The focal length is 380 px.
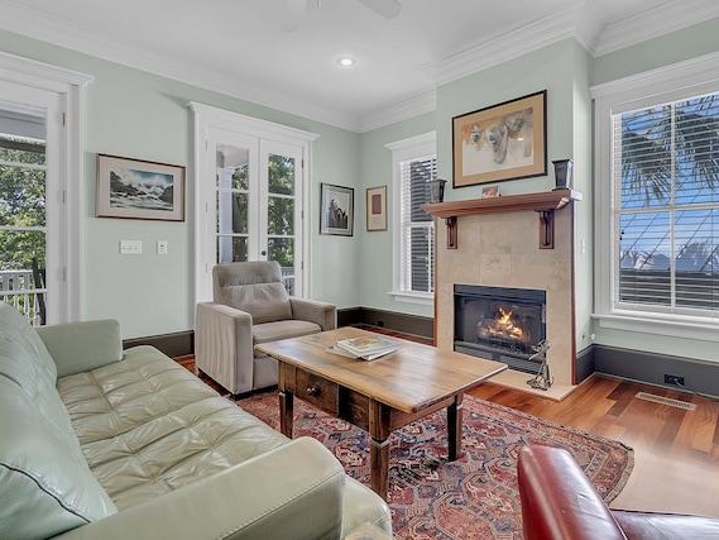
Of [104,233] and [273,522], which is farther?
[104,233]

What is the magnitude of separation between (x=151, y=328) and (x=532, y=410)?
3273mm

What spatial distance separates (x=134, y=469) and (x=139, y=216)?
9.53 feet

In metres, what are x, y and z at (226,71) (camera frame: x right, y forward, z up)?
(-1.33, 3.85, 1.99)

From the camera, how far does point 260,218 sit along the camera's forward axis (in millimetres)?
4283

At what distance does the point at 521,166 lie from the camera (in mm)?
3228

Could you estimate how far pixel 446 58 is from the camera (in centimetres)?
357

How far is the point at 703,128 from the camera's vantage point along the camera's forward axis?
2757 mm

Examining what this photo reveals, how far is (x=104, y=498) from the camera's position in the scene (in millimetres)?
725

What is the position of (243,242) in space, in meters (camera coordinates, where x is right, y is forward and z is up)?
(-1.26, 4.17, 0.30)

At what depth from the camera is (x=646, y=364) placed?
9.81ft

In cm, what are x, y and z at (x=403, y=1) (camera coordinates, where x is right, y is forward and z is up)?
(32, 278, 195)

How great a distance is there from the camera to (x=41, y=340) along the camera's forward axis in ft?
5.72

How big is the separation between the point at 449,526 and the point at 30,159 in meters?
3.78

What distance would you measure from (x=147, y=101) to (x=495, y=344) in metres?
3.86

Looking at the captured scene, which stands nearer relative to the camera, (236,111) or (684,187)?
(684,187)

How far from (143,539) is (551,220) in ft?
10.3

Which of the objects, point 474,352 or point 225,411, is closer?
point 225,411

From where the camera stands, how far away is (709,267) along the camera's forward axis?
275 centimetres

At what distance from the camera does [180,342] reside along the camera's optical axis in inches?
147

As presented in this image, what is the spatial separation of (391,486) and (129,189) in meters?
3.25

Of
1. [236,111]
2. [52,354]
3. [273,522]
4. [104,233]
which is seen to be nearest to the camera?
[273,522]

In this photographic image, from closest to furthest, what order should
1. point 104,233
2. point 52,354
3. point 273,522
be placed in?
point 273,522 → point 52,354 → point 104,233
